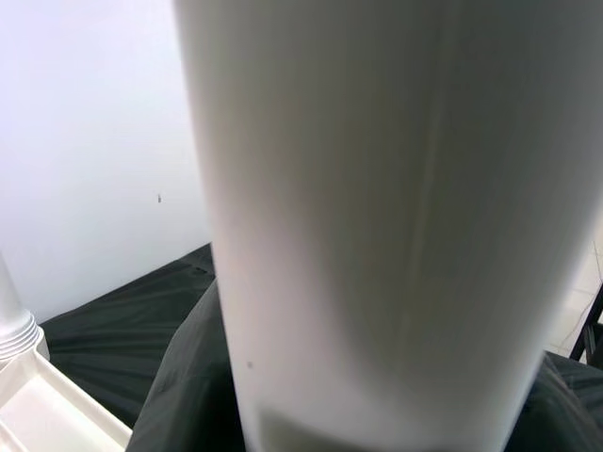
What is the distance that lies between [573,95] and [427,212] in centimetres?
1.9

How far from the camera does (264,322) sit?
2.29 inches

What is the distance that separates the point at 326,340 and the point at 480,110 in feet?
0.116

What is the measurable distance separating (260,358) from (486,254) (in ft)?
0.124

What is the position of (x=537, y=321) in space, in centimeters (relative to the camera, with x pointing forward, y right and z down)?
(5.6, 3.4, 1.5)

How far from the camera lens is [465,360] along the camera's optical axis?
54 millimetres

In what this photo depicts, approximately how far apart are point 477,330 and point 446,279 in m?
0.011

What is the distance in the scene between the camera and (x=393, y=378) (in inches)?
2.12

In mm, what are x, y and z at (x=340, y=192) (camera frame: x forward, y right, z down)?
(45, 4, -4)

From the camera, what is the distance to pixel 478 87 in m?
0.040

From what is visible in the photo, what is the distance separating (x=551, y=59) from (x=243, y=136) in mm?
35

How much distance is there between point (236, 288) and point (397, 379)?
0.028 m

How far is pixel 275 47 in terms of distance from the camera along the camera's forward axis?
0.043 metres

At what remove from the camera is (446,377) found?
0.054 metres

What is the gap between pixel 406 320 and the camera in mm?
49

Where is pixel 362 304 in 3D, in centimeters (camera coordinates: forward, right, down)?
(5.0, 0.7, 1.1)

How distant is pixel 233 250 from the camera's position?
2.26 inches

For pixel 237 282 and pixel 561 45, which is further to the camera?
pixel 237 282

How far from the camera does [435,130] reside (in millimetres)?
41
